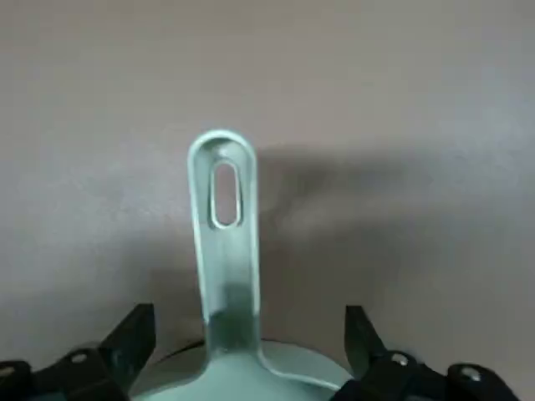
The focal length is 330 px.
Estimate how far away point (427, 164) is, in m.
0.244
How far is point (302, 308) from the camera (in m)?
0.241
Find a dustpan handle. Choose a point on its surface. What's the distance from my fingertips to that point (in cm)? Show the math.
Where the fingertips would meet: at (251, 310), depth ≈ 15.6 cm
Dustpan handle: at (226, 248), depth ≈ 17.0 cm
Ahead = object depth − fingertip depth = 17.0 − 15.6 = 1.4 cm
Right of the fingertips ≈ -1.4 cm
Down from the fingertips ≈ -2.8 cm
Straight-line distance = √(ahead² + right² + down²) = √(1.4² + (-1.4)² + (-2.8)²) = 3.4 cm
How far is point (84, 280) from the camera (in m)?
0.231
